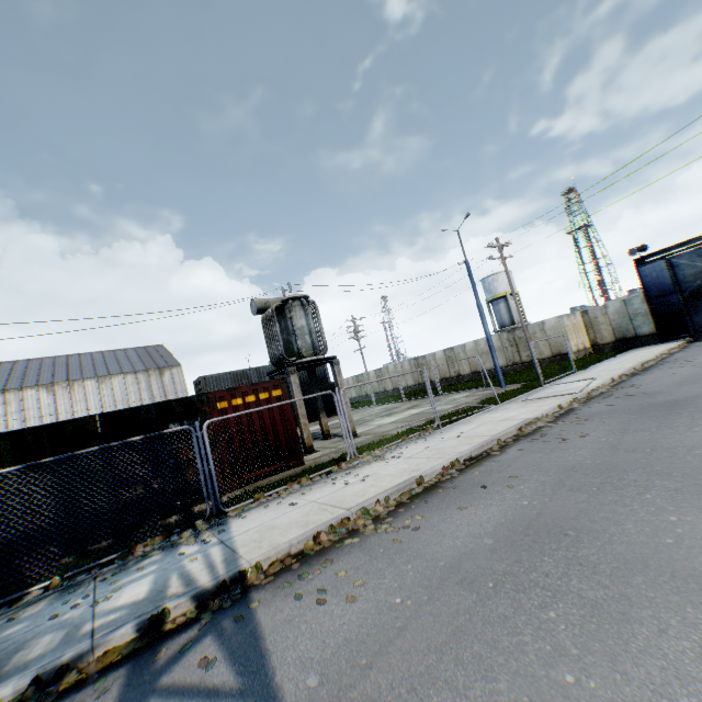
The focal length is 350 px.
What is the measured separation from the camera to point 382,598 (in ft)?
12.6

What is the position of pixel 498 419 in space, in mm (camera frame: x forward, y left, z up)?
(11258, -4732, -2199)

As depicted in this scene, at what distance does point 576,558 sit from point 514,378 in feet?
66.8

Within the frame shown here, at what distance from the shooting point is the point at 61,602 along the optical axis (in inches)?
211

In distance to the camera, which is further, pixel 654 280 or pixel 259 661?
pixel 654 280

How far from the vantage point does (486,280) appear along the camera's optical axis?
48.8m

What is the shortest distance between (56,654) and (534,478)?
276 inches

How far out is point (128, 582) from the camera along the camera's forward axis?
5484 mm

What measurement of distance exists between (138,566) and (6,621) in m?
1.70

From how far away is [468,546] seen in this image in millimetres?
4465

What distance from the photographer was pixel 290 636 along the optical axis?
11.8 feet

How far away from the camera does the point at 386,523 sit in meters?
5.80

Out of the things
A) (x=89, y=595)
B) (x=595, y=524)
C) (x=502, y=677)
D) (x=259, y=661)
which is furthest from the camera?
(x=89, y=595)

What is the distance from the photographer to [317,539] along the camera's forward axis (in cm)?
571

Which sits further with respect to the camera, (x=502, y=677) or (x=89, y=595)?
(x=89, y=595)

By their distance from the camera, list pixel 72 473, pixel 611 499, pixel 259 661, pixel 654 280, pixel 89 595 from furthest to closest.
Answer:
pixel 654 280
pixel 72 473
pixel 89 595
pixel 611 499
pixel 259 661

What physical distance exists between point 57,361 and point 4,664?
60095mm

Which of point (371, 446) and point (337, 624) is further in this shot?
point (371, 446)

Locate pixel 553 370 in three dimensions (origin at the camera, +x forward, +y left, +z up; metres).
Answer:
(21.98, -12.68, -1.20)

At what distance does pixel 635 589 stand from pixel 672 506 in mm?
1815

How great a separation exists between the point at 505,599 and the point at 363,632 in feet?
4.58

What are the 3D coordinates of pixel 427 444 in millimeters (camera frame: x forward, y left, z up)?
(10133, -2201, -2707)

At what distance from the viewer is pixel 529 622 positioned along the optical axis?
9.89 ft
